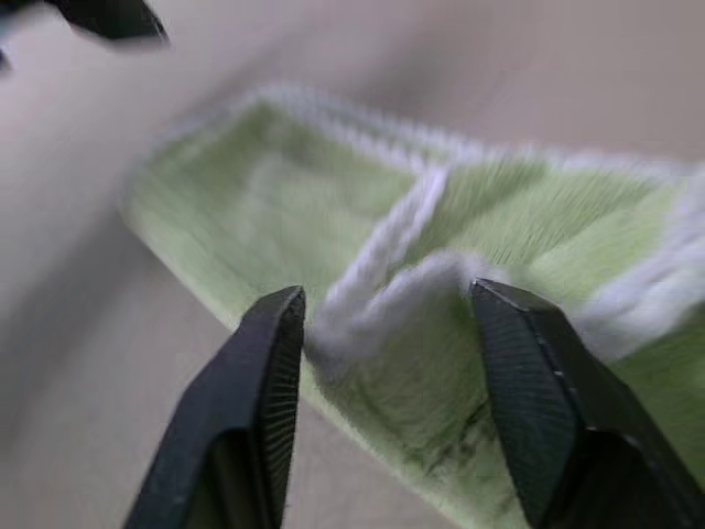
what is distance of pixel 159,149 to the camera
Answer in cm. 22.0 cm.
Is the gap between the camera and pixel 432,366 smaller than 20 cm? Yes.
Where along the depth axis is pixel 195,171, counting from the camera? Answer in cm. 20.6 cm.
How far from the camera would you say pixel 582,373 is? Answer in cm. 6.3 cm.
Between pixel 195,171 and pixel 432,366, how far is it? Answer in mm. 158 mm.
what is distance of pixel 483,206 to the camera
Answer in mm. 137 mm.
